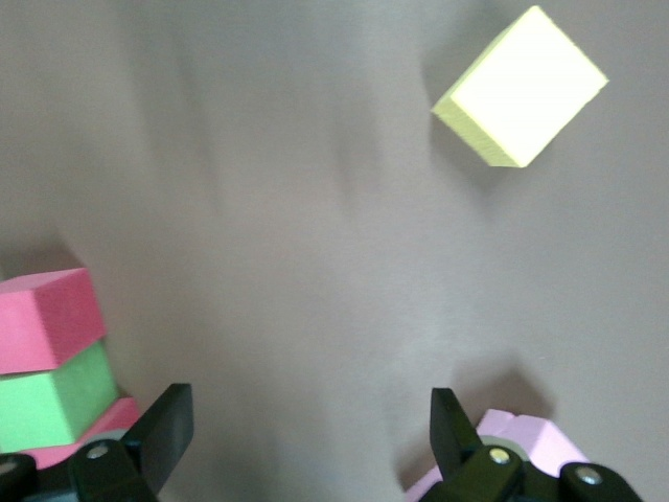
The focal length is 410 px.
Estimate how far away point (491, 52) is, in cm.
22.1
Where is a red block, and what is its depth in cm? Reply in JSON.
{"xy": [49, 311], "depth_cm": 28.5}
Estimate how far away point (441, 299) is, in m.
0.32
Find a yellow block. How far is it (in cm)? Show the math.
Location: (530, 83)
Edges: (481, 54), (558, 130)
Apparent span = √((558 − 481)² + (130 − 54)²) = 108 px
Actual span ≈ 6.1 cm
Distance from the camera = focal length × actual span / apparent span = 410 × 6.1 / 108 = 23.2 cm
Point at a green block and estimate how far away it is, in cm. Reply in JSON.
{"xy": [49, 408], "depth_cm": 29.2}
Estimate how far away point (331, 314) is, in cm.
32.5
